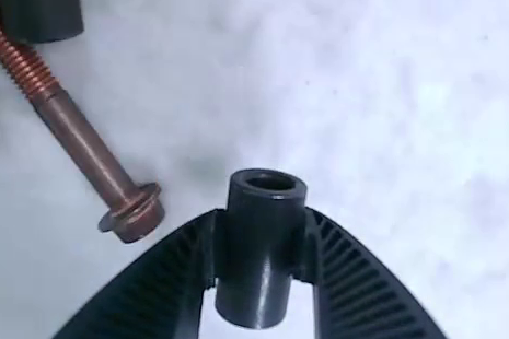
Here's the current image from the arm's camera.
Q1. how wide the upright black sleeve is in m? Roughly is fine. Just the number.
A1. 0.02

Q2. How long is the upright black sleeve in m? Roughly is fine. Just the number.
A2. 0.04

